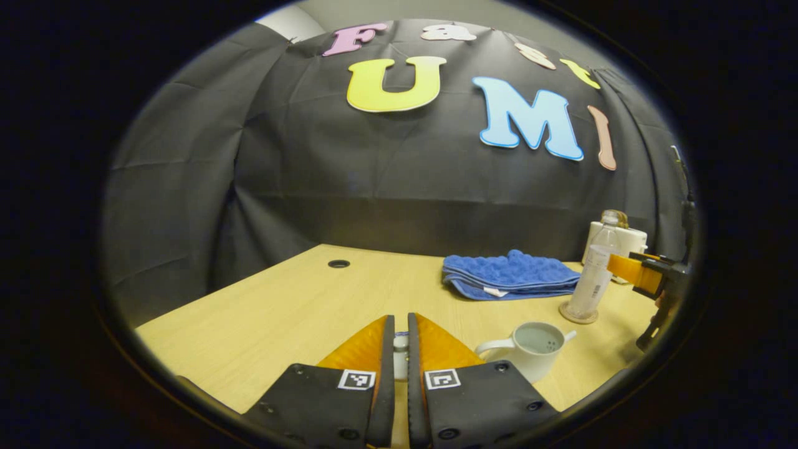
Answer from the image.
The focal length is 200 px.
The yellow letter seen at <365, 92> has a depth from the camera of 48.9 centimeters.
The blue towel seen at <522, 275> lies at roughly 37.2 centimeters from the camera.
